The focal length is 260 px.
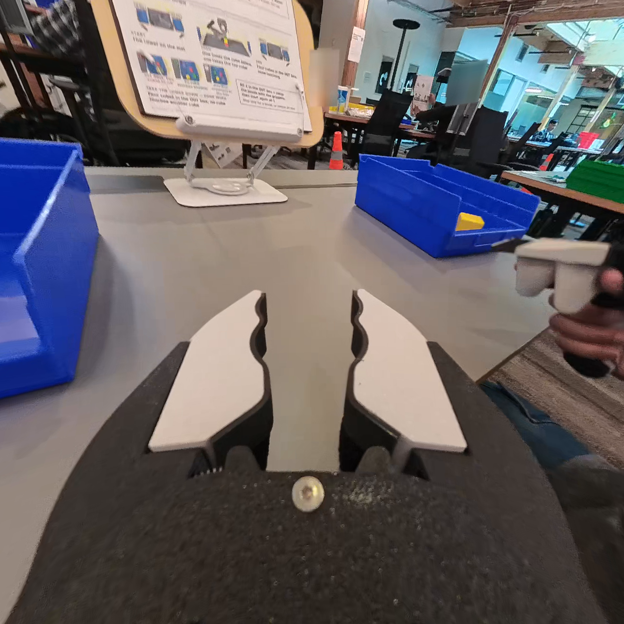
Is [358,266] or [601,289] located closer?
[601,289]

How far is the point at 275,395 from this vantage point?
0.206m

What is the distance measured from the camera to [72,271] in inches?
8.52

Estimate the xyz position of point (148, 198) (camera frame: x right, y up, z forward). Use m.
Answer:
(-0.296, 0.205, 0.475)

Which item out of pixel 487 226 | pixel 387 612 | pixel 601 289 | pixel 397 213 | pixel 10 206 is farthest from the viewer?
pixel 487 226

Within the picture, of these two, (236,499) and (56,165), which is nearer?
(236,499)

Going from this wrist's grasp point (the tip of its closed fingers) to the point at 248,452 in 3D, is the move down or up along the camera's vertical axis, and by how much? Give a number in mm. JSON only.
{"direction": "down", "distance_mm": 41}

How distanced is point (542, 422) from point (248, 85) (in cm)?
66.9

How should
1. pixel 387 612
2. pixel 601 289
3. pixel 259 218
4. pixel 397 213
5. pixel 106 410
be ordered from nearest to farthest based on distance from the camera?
1. pixel 387 612
2. pixel 106 410
3. pixel 601 289
4. pixel 259 218
5. pixel 397 213

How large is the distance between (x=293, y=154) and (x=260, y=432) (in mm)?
5543

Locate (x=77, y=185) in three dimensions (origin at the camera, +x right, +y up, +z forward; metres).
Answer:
(-0.241, 0.130, 0.268)

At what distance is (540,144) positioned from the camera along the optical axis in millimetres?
4335

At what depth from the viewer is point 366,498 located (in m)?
0.049

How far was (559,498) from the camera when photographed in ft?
0.826

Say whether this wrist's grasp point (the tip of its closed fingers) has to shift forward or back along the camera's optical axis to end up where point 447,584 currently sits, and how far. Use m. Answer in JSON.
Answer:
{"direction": "back", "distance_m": 0.104}

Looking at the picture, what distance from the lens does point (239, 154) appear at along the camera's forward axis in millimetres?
2308

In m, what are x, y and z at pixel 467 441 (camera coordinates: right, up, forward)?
(0.037, -0.030, 0.062)

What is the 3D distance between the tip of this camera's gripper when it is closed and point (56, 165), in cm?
38.4

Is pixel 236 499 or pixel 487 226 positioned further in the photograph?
pixel 487 226

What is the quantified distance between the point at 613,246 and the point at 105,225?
1.839ft

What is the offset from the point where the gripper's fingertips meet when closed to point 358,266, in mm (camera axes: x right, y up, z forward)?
(71, 57, 246)

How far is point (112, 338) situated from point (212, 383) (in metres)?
0.207

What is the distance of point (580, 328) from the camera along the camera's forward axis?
0.807ft

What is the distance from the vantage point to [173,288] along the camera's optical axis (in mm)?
289

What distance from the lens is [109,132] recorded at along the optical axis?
4.519 ft

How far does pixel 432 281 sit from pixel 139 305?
1.224 ft

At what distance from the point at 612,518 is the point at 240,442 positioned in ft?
1.128
